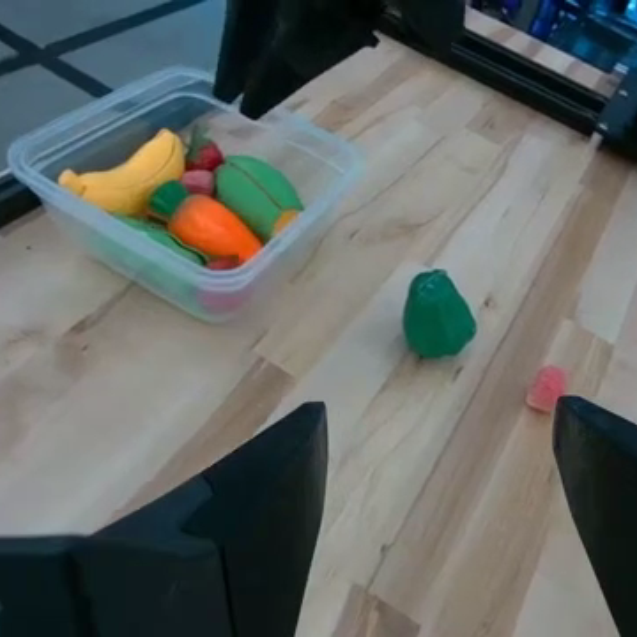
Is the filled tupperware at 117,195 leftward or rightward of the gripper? That's left.
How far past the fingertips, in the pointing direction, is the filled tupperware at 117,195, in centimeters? Still 28.9 cm.
